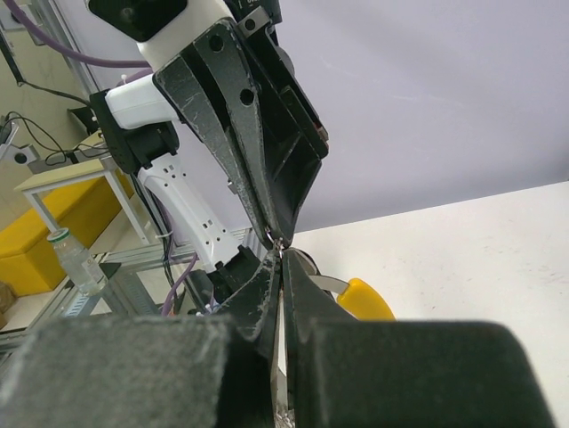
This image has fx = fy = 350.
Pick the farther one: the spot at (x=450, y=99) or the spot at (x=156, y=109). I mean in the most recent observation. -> The spot at (x=450, y=99).
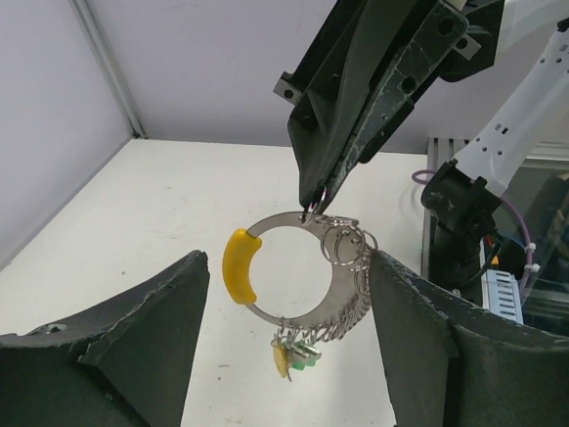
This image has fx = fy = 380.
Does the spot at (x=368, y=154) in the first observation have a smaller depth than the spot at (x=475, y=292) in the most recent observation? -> Nope.
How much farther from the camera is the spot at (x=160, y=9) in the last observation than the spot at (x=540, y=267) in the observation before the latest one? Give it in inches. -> 7.4 inches.
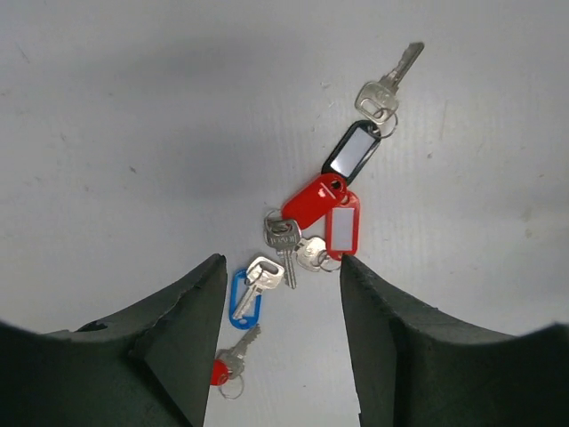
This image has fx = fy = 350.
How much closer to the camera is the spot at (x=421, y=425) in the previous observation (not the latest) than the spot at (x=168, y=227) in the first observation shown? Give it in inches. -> 31.7 inches.
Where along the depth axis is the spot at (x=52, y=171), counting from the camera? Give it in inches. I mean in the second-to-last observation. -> Roughly 30.9 inches.
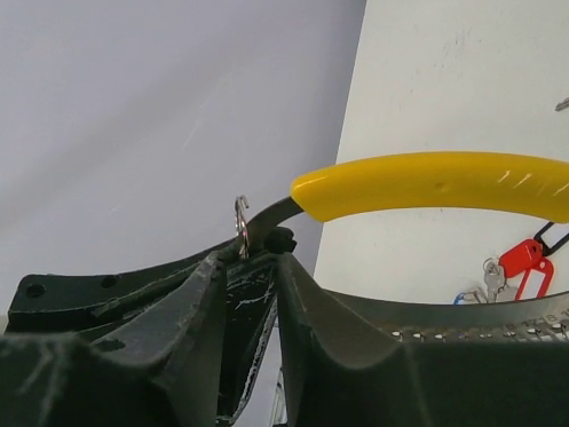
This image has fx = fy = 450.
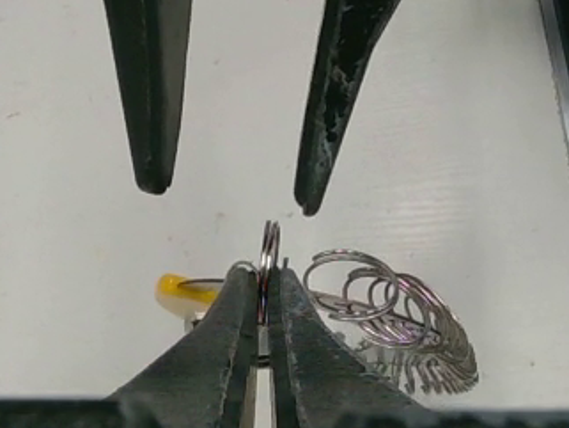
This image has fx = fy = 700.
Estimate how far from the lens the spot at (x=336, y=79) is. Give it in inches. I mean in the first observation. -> Roughly 28.1 inches.
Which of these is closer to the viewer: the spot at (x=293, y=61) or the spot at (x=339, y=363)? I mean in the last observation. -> The spot at (x=339, y=363).
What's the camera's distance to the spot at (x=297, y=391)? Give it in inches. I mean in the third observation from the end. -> Roughly 10.9 inches.
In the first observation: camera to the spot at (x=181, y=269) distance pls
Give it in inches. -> Roughly 34.6 inches.
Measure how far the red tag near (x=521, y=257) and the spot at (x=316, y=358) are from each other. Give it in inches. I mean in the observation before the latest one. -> Roughly 14.9 inches.
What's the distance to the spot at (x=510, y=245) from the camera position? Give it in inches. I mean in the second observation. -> Roughly 22.4 inches.
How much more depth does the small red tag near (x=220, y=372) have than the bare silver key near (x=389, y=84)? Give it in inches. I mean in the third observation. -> Roughly 2.1 inches.
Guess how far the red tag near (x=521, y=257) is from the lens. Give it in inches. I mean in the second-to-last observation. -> Roughly 15.3 inches.
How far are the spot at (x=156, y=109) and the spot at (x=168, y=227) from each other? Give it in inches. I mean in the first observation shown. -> Roughly 20.6 inches.
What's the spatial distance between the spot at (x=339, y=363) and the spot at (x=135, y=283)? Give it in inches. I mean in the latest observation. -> Roughly 16.2 inches.
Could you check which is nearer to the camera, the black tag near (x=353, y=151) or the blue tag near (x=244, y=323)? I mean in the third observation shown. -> The black tag.
